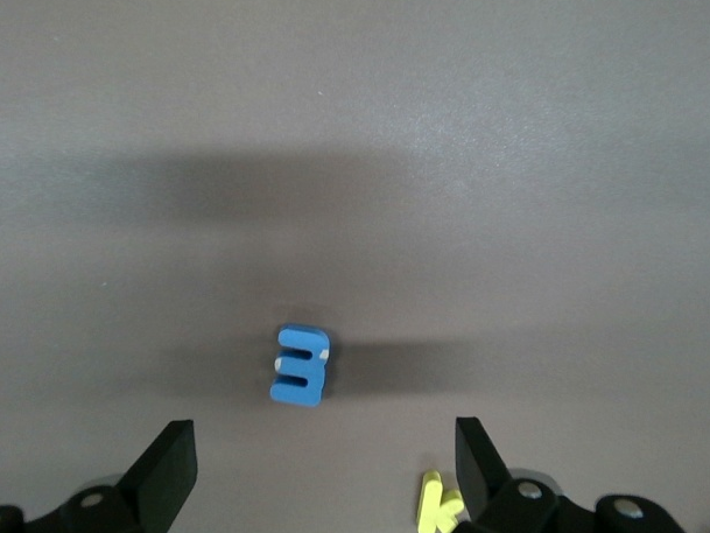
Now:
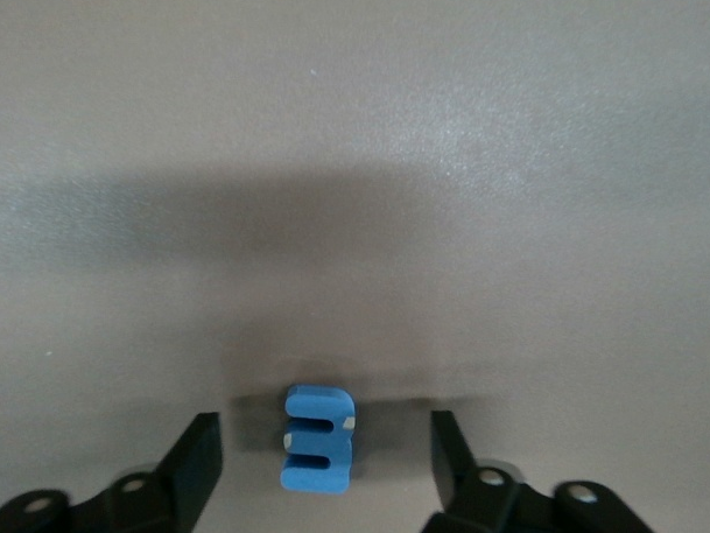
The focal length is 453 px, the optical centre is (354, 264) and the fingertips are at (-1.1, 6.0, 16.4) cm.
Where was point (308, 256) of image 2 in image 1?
[306, 226]
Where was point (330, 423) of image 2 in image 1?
[310, 353]
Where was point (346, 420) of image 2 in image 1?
[322, 352]
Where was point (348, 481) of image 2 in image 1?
[320, 397]
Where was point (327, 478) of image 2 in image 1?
[304, 394]
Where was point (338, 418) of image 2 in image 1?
[317, 350]
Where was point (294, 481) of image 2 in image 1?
[280, 394]
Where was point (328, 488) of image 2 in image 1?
[304, 401]
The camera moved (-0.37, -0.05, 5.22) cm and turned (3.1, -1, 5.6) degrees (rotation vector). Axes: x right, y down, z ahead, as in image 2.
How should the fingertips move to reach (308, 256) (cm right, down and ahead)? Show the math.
Same point in image 1: (306, 226)
Lens distortion: small
With the camera's turn undone = (306, 226) rotated by (-3.1, 1, -5.6) degrees = (312, 255)
Shift in x = 312 - 308 = 4 px, too small to triangulate
Depth by eye ~ 14.8 cm
Right of the camera = (x - centre x) * depth / focal length = (308 - 354) * 14.8 / 453 = -1.5 cm
Down from the camera = (y - centre y) * depth / focal length = (256 - 264) * 14.8 / 453 = -0.3 cm
From the fingertips = (right, down, depth) - fingertips = (-1.5, -0.3, 14.8) - (-1.1, 6.0, 16.4) = (-0.4, -6.3, -1.6) cm
Between the fingers? no
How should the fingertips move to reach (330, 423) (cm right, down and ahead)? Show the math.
Same point in image 1: (310, 353)
Lens distortion: small
With the camera's turn undone = (310, 353) rotated by (-3.1, 1, -5.6) degrees = (328, 382)
Shift in y = 382 - 423 = -41 px
Pixels from centre = 382 - 264 = 118 px
Depth = (focal length * move down - pixels from centre * move ahead) / shift = (453 * (-0.05) - 118 * 5.22) / (-41) = (-22.65 - 615.96) / (-41) = -638.61 / (-41) = 15.6 cm
Right of the camera = (x - centre x) * depth / focal length = (330 - 354) * 15.6 / 453 = -0.8 cm
Down from the camera = (y - centre y) * depth / focal length = (423 - 264) * 15.6 / 453 = 5.5 cm
From the fingertips = (right, down, depth) - fingertips = (-0.8, 5.5, 15.6) - (-1.1, 6.0, 16.4) = (0.3, -0.5, -0.8) cm
Between the fingers? yes
